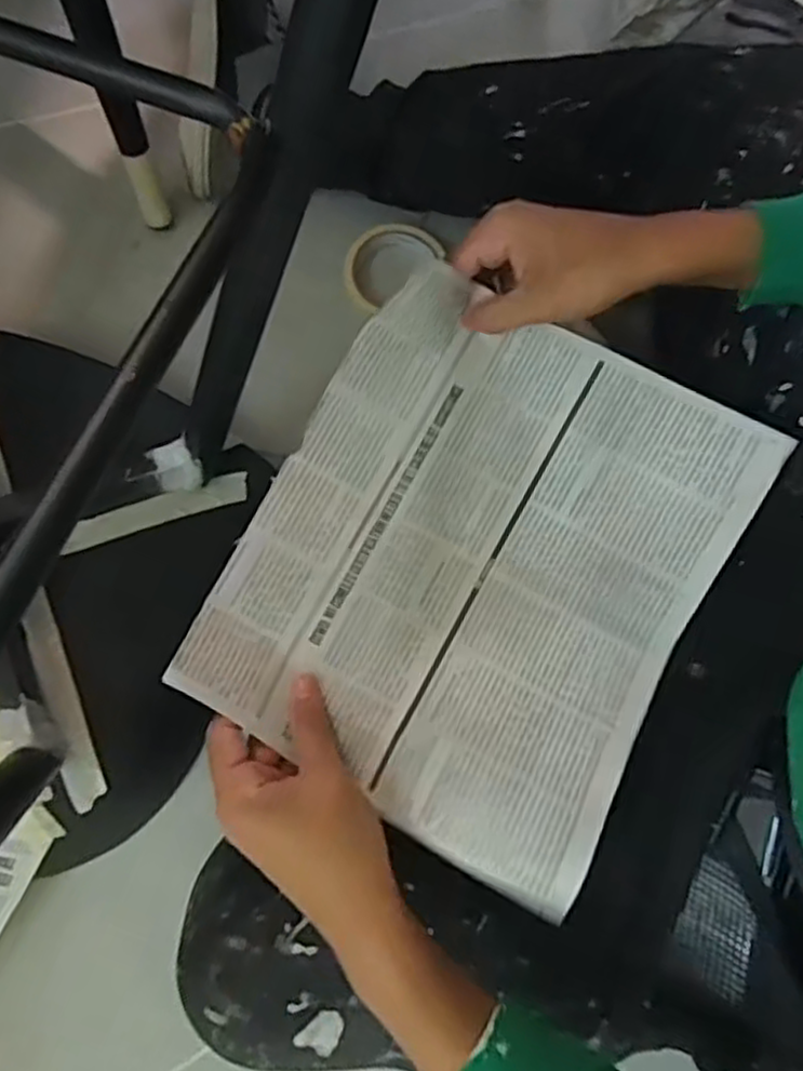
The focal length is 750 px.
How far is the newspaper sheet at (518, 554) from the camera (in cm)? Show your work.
Endpoints: (615, 352), (383, 819)
Real size ≈ 31.2 cm
Apparent size = sqrt((615 - 383)^2 + (819 - 352)^2) = 521 px
Depth = focal length * real size / apparent size = 750 * 31.2 / 521 = 44.9 cm
